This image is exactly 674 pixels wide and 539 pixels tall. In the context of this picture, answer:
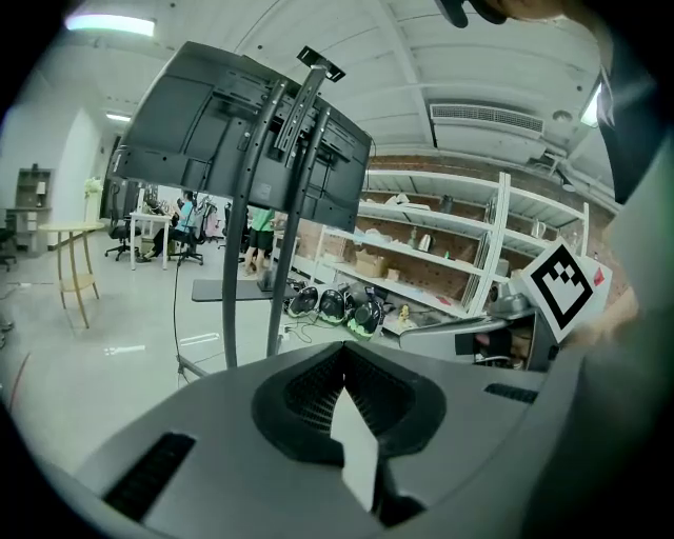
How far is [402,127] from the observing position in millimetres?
1887

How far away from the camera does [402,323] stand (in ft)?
5.725

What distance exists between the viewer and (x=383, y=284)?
1720mm

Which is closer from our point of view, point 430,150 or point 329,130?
point 329,130

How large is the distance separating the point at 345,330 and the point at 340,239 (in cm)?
166.8

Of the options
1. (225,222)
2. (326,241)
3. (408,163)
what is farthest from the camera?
(225,222)

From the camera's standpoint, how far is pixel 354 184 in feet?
2.902

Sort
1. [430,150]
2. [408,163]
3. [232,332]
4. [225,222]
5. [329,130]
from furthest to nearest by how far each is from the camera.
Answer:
[225,222] > [408,163] > [430,150] > [329,130] > [232,332]

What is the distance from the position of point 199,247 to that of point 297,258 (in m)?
2.525

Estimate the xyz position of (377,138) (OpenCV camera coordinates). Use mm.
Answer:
(674, -2276, 2342)

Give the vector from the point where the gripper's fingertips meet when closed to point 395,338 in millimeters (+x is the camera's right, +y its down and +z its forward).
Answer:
(661, 812, 1644)

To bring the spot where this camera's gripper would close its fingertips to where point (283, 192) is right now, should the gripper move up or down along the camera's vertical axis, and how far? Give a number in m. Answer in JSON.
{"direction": "up", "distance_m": 0.362}

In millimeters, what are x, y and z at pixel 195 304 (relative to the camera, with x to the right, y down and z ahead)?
(-1466, 392, 1273)

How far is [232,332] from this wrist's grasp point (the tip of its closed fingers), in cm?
63.5

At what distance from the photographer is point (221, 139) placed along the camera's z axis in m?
0.410

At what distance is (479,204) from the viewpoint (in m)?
1.576

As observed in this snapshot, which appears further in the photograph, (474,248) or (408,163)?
(408,163)

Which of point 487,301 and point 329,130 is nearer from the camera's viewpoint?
point 329,130

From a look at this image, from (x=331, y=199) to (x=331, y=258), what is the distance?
144.0 cm

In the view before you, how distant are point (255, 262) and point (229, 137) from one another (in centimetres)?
251.3

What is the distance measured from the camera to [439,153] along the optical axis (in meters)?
1.780

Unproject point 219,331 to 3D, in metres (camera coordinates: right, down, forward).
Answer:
(-1.002, 0.543, 1.095)

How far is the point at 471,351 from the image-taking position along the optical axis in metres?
0.099

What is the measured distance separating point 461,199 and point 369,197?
1.419 meters

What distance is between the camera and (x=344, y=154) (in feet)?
2.276

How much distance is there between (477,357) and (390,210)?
71.86 inches

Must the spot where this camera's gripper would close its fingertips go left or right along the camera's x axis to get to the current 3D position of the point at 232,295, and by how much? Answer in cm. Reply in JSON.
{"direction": "left", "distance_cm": 39.3}
